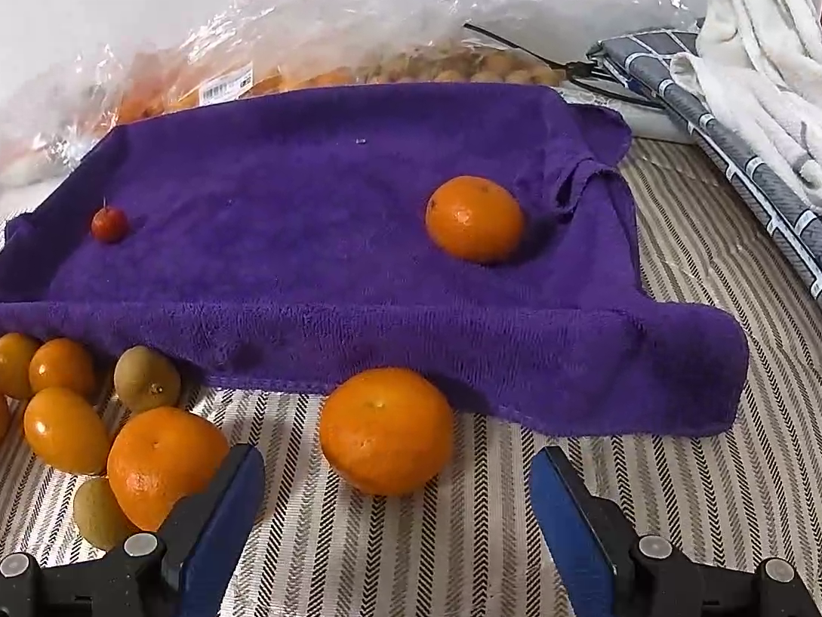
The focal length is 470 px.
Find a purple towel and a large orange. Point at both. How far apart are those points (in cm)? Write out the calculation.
Purple towel: at (309, 273), depth ≈ 20.7 cm
Large orange: at (388, 430), depth ≈ 12.7 cm
Offset in the image plane ≈ 6.5 cm
Depth offset = 20.7 - 12.7 = 8.0 cm
Distance = √(offset in the image plane² + depth offset²) = √(6.5² + 8.0²) = 10.3 cm
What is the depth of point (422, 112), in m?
0.28
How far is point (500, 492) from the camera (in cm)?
13.8
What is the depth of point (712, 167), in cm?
25.7
